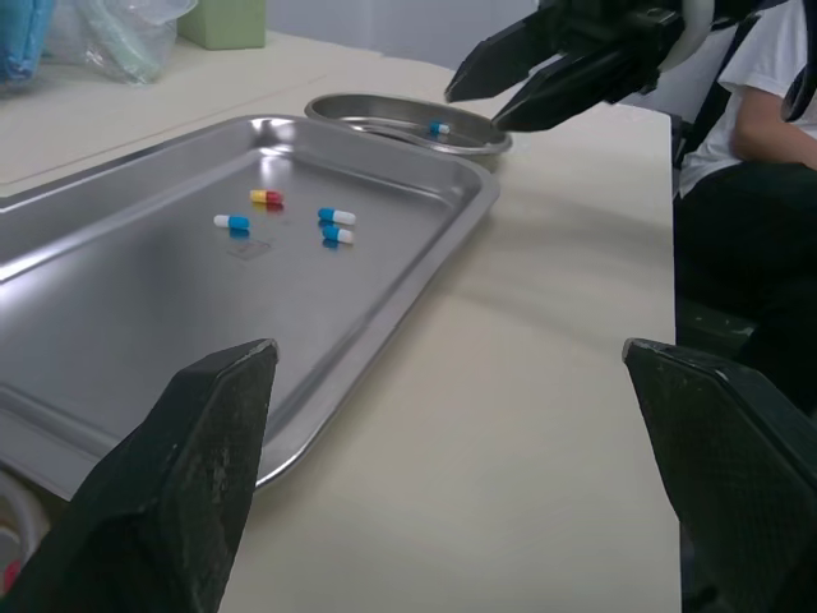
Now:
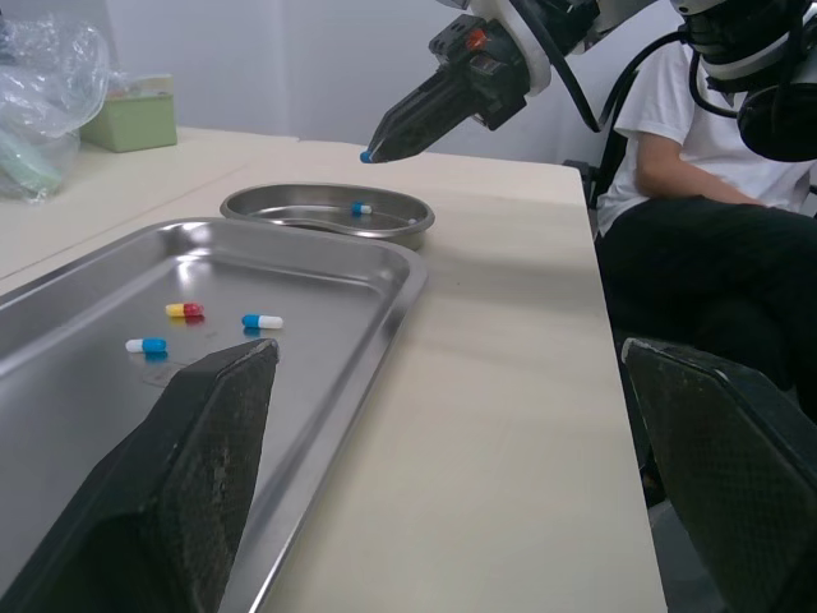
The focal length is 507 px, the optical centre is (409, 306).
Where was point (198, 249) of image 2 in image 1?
[282, 145]
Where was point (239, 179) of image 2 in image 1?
[322, 86]
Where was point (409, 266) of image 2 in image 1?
[481, 184]
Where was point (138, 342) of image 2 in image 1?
[225, 218]
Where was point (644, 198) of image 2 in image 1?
[735, 161]
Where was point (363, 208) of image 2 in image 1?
[441, 128]
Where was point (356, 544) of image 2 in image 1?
[404, 409]
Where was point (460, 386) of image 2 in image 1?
[515, 298]
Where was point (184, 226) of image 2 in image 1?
[271, 122]
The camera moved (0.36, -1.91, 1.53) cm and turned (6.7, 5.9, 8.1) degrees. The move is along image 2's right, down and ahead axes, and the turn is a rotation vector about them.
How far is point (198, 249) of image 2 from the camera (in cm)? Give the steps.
In image 1: (282, 145)
Lens distortion: small
Corrected for the turn = (282, 145) rotated by (-6.7, -5.9, -8.1) degrees = (212, 227)
Disparity in y = 227 − 249 = -22 px
Pixels from centre = 227 − 306 = -79 px
Depth = (focal length × move down − pixels from centre × move ahead) / disparity = (507 × (-1.91) − (-79) × 1.53) / (-22) = (-968.37 − (-120.87)) / (-22) = -847.5 / (-22) = 38.5 cm
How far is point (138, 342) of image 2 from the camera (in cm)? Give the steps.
In image 1: (225, 218)
Lens distortion: small
Corrected for the turn = (225, 218) rotated by (-6.7, -5.9, -8.1) degrees = (159, 307)
Disparity in y = 307 − 342 = -35 px
Pixels from centre = 307 − 306 = 1 px
Depth = (focal length × move down − pixels from centre × move ahead) / disparity = (507 × (-1.91) − 1 × 1.53) / (-35) = (-968.37 − 1.53) / (-35) = -969.9 / (-35) = 27.7 cm
